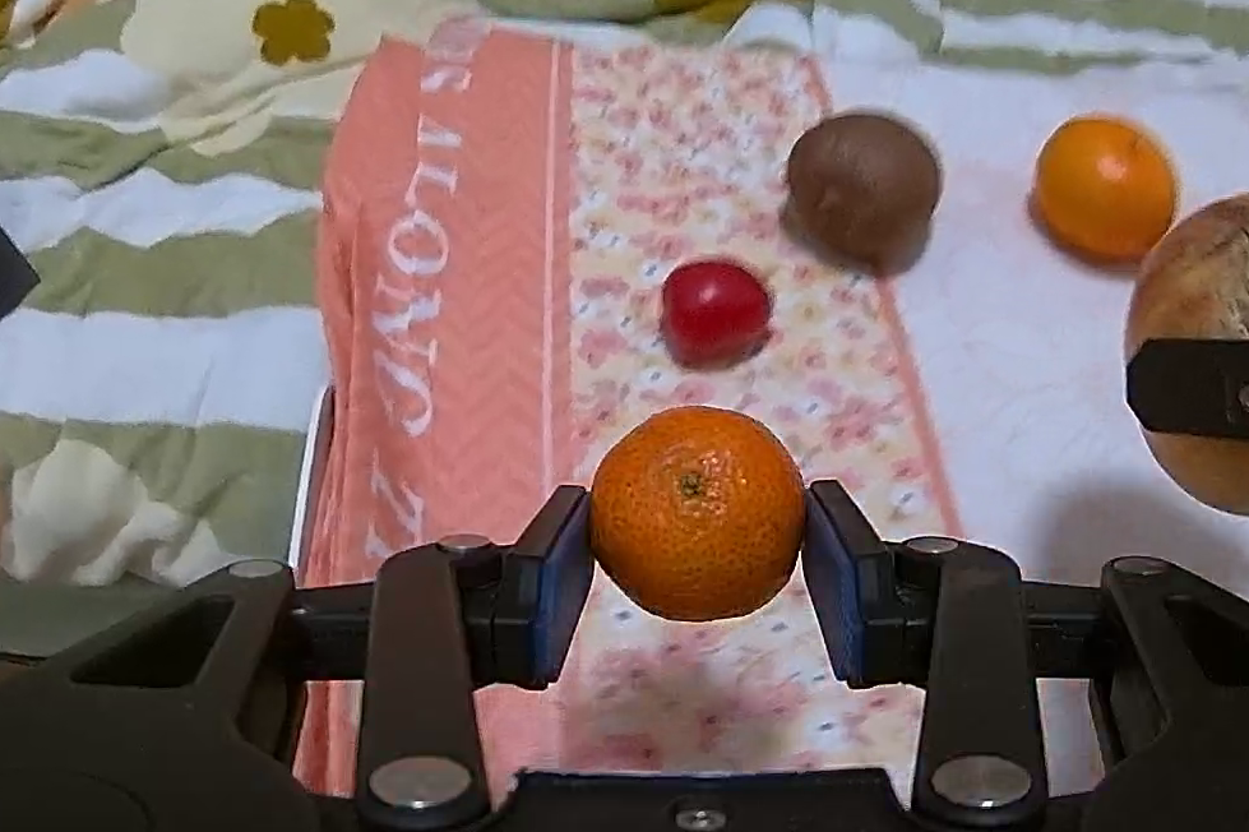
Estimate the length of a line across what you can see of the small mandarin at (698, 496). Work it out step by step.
Actual size ≈ 3.4 cm
Opposite edges: (698, 406), (698, 623)
Size in pixels = 623 − 406 = 217 px
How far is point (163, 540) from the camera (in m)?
0.467
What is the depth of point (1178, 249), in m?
0.187
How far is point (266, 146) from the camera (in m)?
0.622
